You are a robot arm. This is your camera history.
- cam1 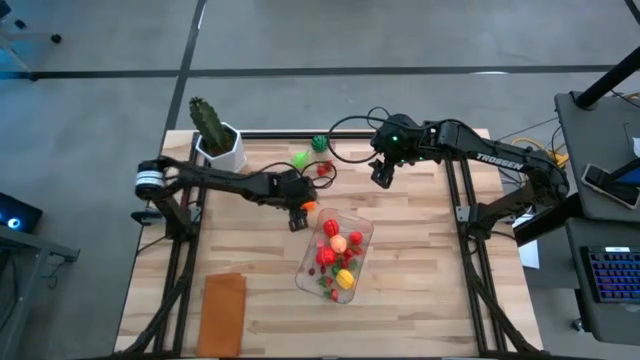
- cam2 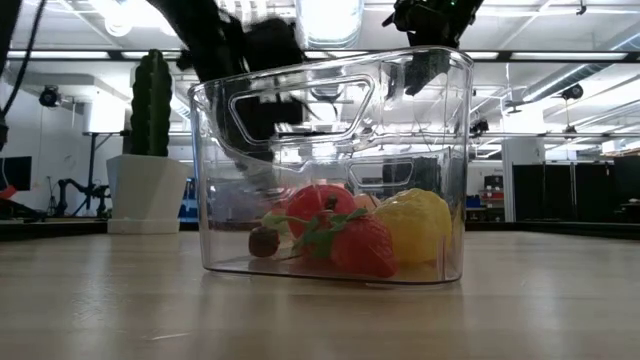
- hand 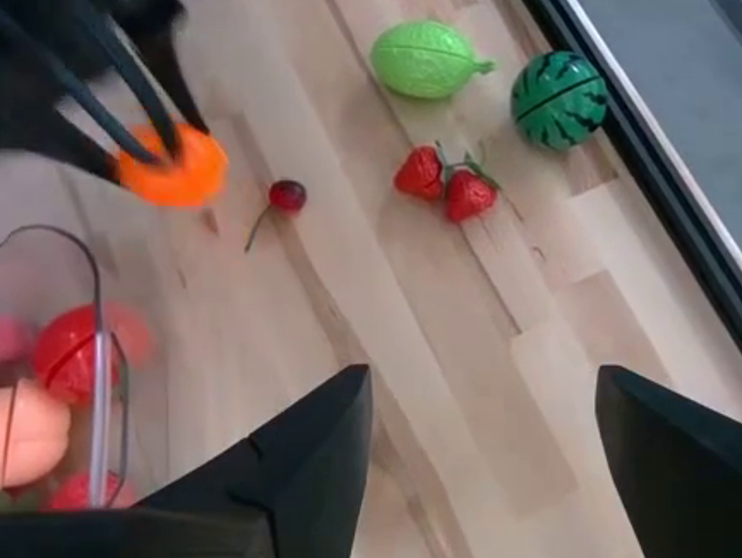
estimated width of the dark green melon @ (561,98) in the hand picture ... 5.8 centimetres
